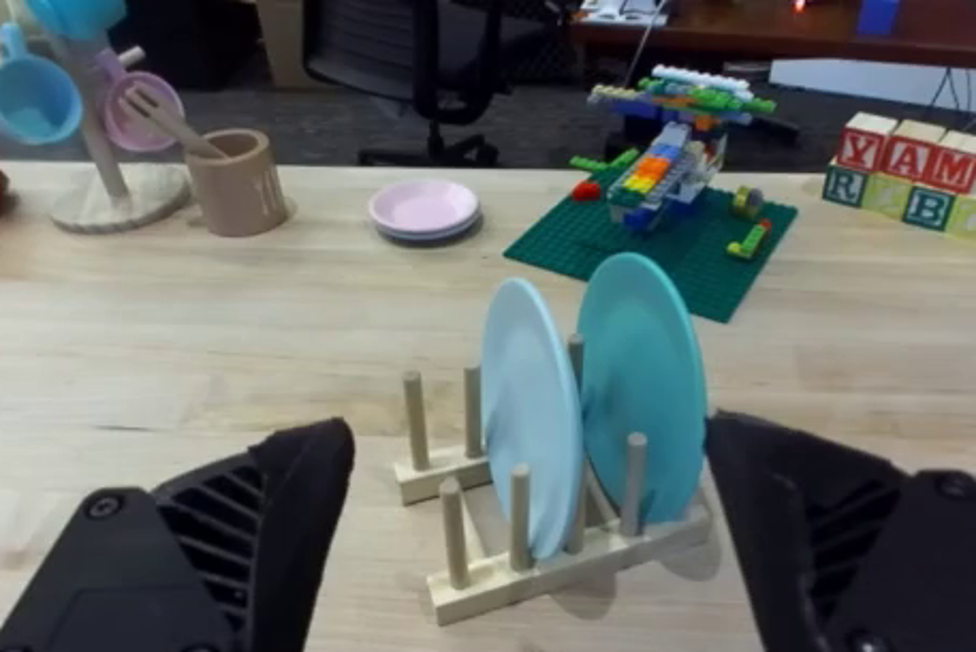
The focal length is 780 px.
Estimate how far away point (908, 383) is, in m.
0.432
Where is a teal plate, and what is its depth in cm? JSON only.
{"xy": [643, 390], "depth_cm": 31.9}
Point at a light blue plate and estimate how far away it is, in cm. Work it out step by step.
Location: (530, 417)
Edge pixels: (531, 287), (531, 554)
Size in the image = 554 - 287 = 267 px
Actual size: about 10.8 cm
Distance = focal length * actual size / size in the image = 780 * 10.8 / 267 = 31.6 cm
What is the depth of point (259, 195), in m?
0.554
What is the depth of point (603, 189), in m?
0.602
